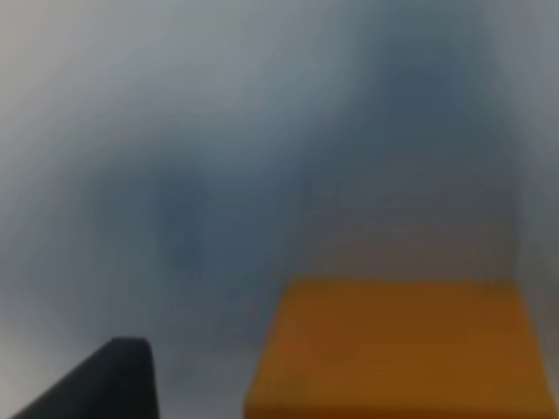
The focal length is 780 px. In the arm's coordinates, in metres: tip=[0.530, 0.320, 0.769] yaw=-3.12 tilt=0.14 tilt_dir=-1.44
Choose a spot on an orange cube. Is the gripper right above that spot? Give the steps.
Orange cube: at (403, 376)
Where the gripper would land: (406, 363)
Gap right in the image: about -0.001 m
Gap up in the image: about 0.005 m
Image right, in the arm's axes = (cos(yaw), sin(yaw)) = (cos(-3.12), sin(-3.12)) = (-1.000, -0.022)
Image up, in the arm's axes = (-sin(yaw), cos(yaw)) = (0.022, -1.000)
Move = gap right * image right + gap up * image up = -0.001 * (-1.000, -0.022) + 0.005 * (0.022, -1.000) = (0.001, -0.005) m
Goal = tip + move = (0.530, 0.320) + (0.001, -0.005) = (0.531, 0.315) m
Distance to move = sqrt(0.001^2 + (-0.005)^2) = 0.005 m
Lined up (within 0.02 m)? 0.005 < 0.02, so yes
